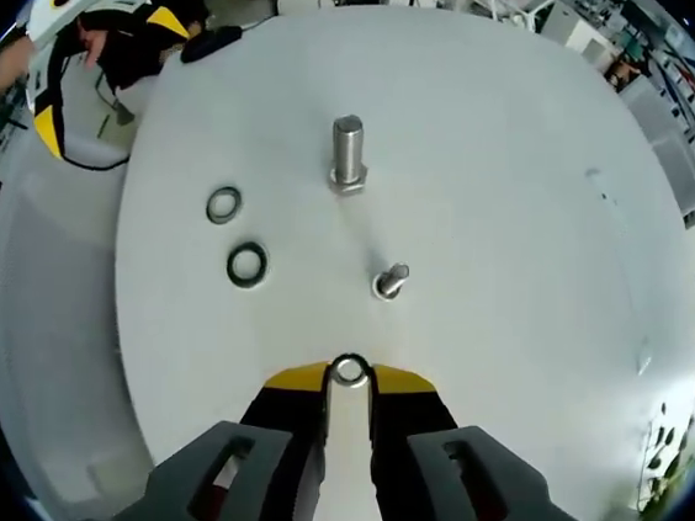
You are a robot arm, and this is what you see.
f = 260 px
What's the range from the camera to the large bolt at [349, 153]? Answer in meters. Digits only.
0.16

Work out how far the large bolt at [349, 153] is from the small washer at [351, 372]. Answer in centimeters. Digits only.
13

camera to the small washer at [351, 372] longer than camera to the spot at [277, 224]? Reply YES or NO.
NO

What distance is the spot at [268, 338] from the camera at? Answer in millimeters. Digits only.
177

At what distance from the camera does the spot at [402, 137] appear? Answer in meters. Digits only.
0.22

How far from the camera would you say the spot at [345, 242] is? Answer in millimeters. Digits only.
196

